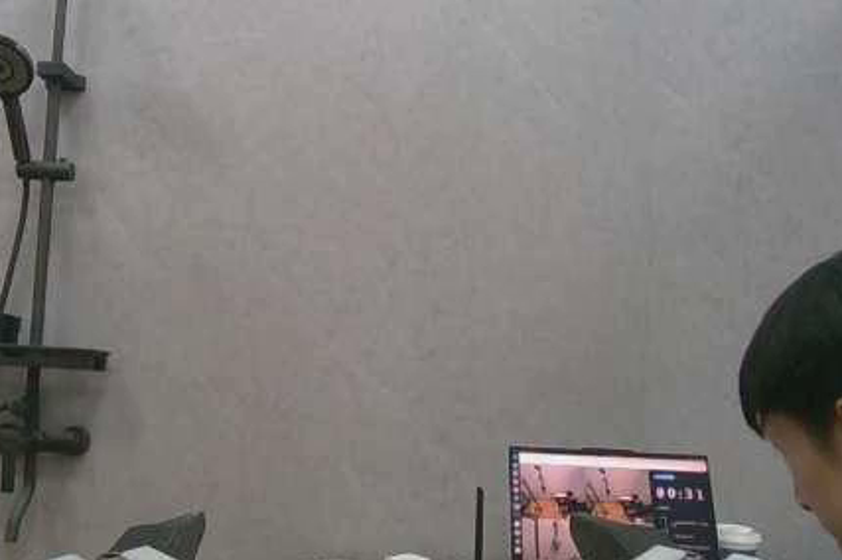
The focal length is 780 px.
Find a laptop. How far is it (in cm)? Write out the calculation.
Pixel: (564, 491)
Edge pixels: (512, 518), (713, 511)
Apparent size = sqrt((713 - 512)^2 + (518 - 511)^2) = 201 px
Real size: about 34.0 cm
Distance from the camera = focal length * real size / apparent size = 780 * 34.0 / 201 = 131.9 cm
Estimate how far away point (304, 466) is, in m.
1.518
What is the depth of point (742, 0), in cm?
151.6
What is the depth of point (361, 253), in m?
1.527
